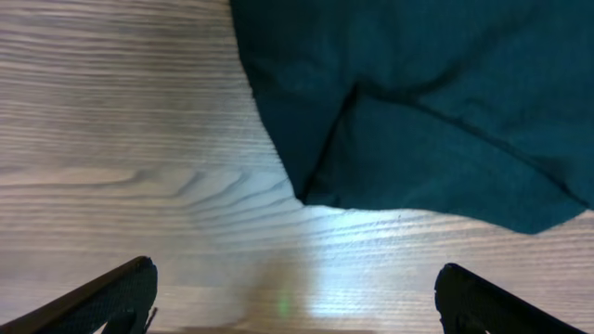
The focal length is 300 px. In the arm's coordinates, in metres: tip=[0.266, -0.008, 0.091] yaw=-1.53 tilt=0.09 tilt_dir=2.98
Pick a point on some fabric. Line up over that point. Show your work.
Fabric: at (423, 96)
Where the gripper would land: (300, 138)
Error right in the image: about 0.068 m
Error up in the image: about 0.027 m
Image right, in the arm's axes = (cos(yaw), sin(yaw)) = (cos(-1.53), sin(-1.53)) = (0.041, -0.999)
Image up, in the arm's axes = (-sin(yaw), cos(yaw)) = (0.999, 0.041)
Move = error right * image right + error up * image up = 0.068 * (0.041, -0.999) + 0.027 * (0.999, 0.041) = (0.030, -0.067) m
Target = tip + move = (0.266, -0.008) + (0.030, -0.067) = (0.296, -0.075) m
Length of the move = sqrt(0.030^2 + (-0.067)^2) = 0.073 m
Lined up before the move (within 0.02 m)? 0.073 >= 0.02, so no
